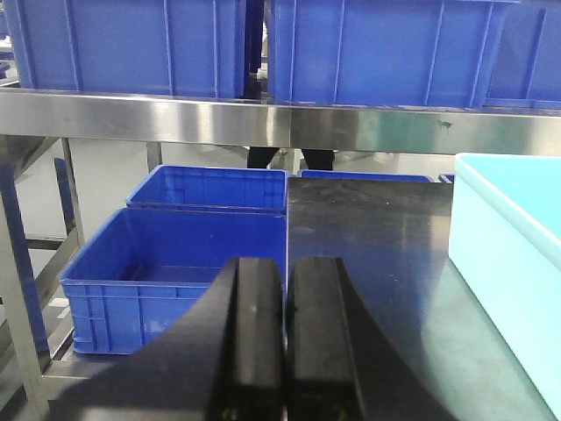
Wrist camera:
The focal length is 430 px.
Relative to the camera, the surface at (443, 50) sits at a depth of 62.1 cm.
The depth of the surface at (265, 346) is 8.8 cm.
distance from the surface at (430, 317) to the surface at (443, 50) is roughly 42.5 cm
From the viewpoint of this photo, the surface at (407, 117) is 58.2 cm away.
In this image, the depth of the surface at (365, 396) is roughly 6.7 cm.
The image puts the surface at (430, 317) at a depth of 34.4 cm.
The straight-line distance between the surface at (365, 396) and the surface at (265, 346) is 2.6 cm.
